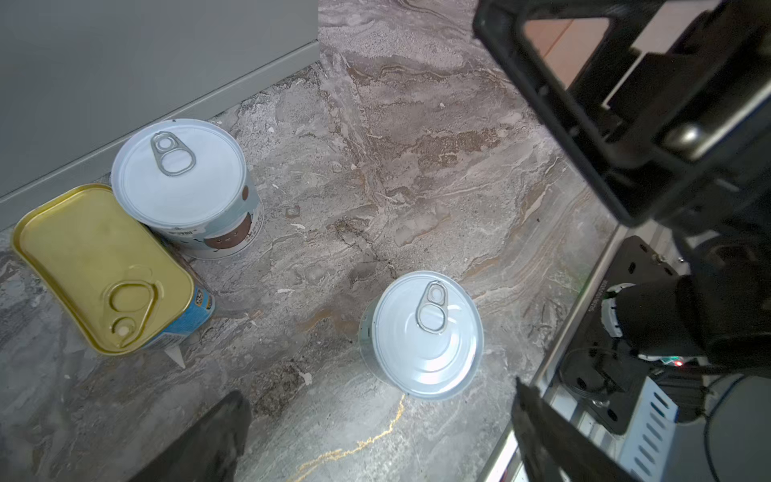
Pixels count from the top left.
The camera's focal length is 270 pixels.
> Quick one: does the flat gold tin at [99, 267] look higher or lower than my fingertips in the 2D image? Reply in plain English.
The flat gold tin at [99, 267] is higher in the 2D image.
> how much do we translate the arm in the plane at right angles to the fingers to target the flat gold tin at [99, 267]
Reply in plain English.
Lining up the fingers on the flat gold tin at [99, 267] means moving them 162 mm left and 7 mm up.
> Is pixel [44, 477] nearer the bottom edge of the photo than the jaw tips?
Yes.
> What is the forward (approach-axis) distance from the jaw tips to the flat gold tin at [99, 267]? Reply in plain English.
Along where the gripper points, the separation between its tips and the flat gold tin at [99, 267] is 78 mm.
